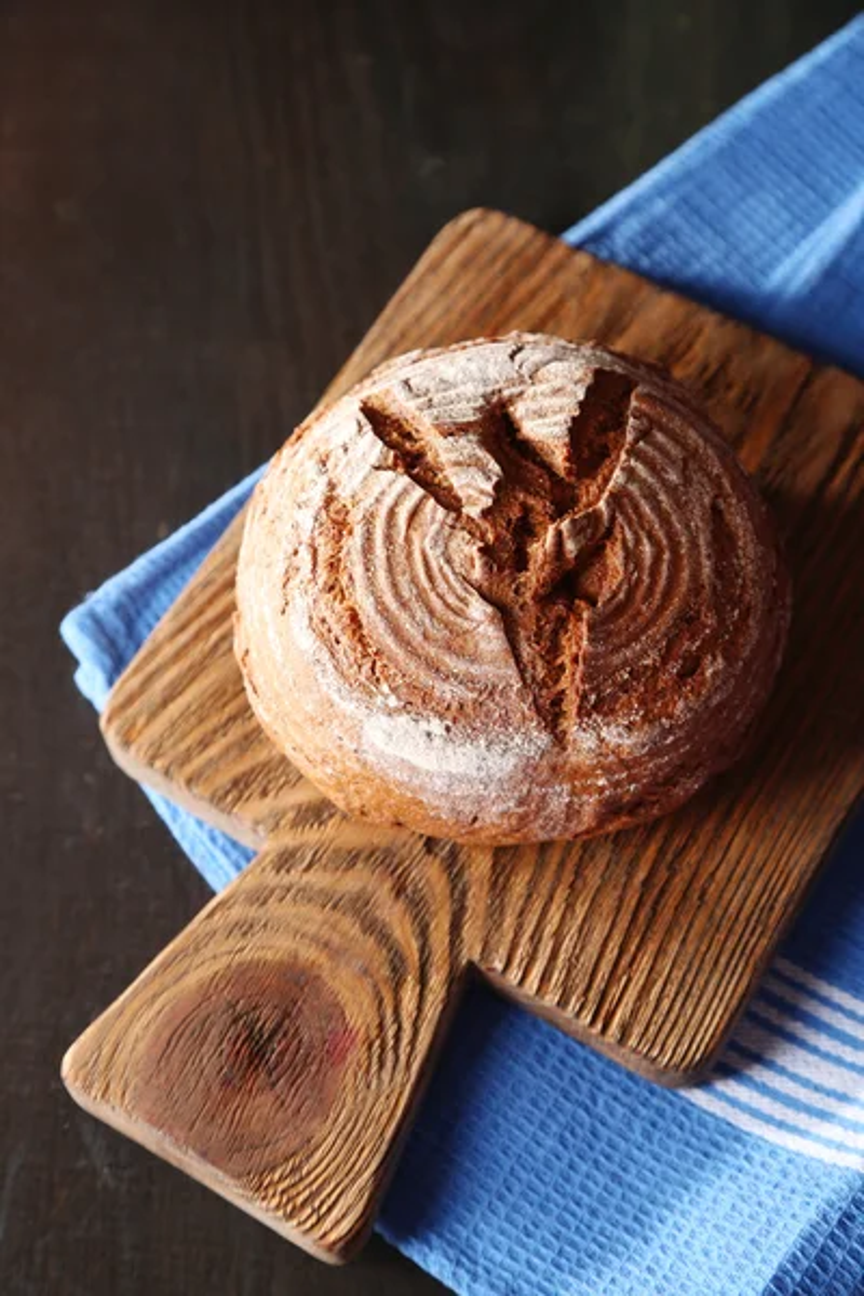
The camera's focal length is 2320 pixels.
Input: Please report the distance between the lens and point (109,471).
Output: 106.5 cm
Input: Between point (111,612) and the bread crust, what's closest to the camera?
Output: the bread crust
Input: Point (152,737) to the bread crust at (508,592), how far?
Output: 18.1 cm
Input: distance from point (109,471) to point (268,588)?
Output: 22.2 cm
